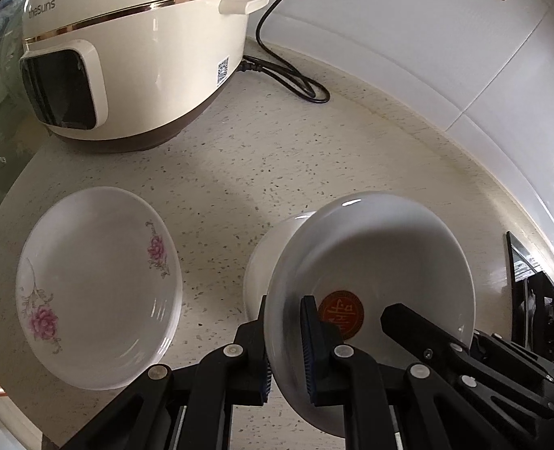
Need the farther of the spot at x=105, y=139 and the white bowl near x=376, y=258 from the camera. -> The spot at x=105, y=139.
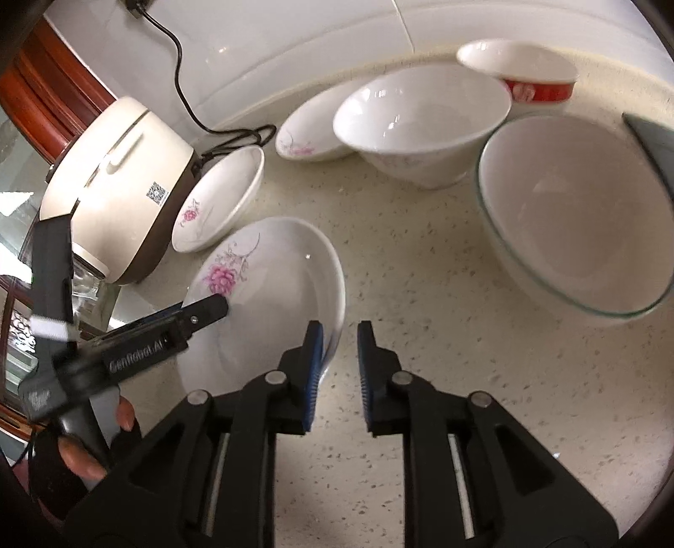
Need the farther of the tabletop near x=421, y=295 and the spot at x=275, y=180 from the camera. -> The spot at x=275, y=180.
